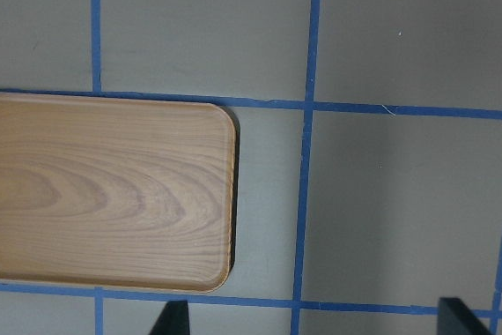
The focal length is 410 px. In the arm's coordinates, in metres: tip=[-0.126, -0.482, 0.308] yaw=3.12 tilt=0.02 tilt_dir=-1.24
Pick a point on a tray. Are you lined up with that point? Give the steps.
Tray: pixel (114, 188)
Spot straight below the gripper: (293, 186)
Offset right in the picture ≈ -0.214 m
Offset up in the picture ≈ 0.002 m
Picture right, in the arm's axes = (cos(yaw), sin(yaw)) = (cos(3.12), sin(3.12)) = (-1.000, 0.022)
Picture up, in the arm's axes = (-sin(yaw), cos(yaw)) = (-0.022, -1.000)
Move = offset right × picture right + offset up × picture up = -0.214 × (-1.000, 0.022) + 0.002 × (-0.022, -1.000) = (0.214, -0.007) m
New position = tip + move = (-0.126, -0.482) + (0.214, -0.007) = (0.088, -0.489) m
Length of the move = √(0.214² + (-0.007)²) = 0.214 m
Lined up (within 0.02 m)? 0.214 ≥ 0.02, so no
